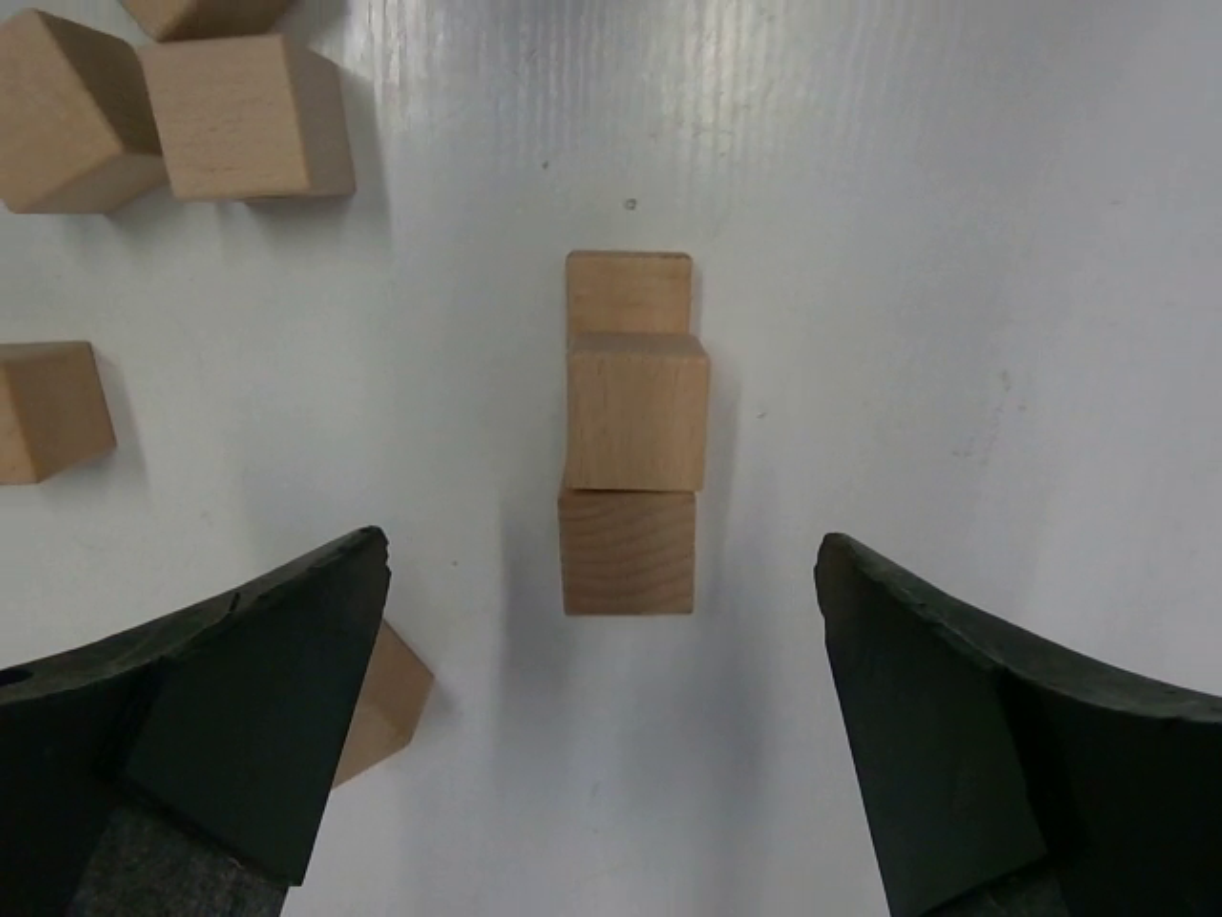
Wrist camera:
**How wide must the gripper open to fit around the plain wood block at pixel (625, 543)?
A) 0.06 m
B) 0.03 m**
B

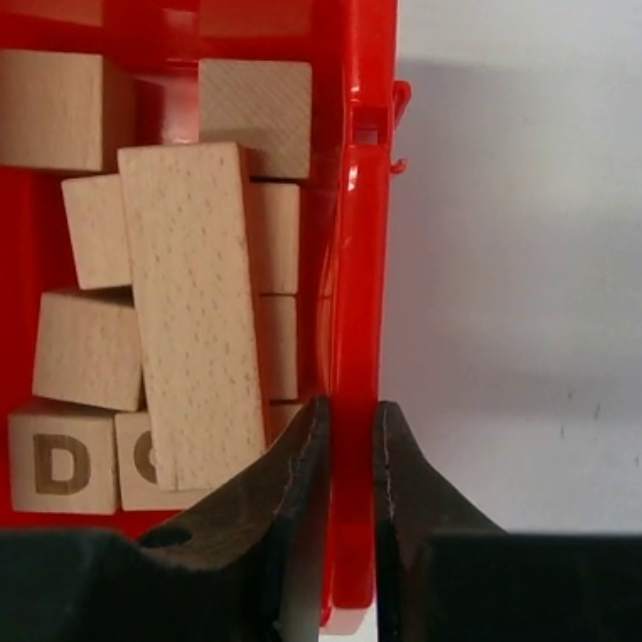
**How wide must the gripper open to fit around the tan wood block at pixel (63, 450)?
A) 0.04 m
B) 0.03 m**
B

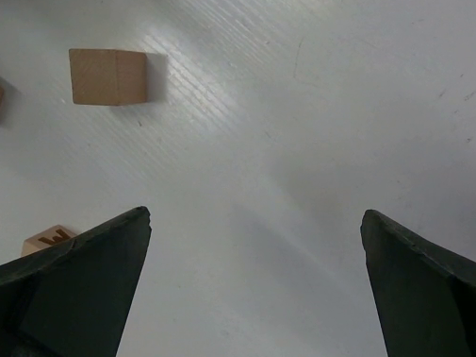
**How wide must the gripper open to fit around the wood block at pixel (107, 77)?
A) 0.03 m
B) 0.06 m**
A

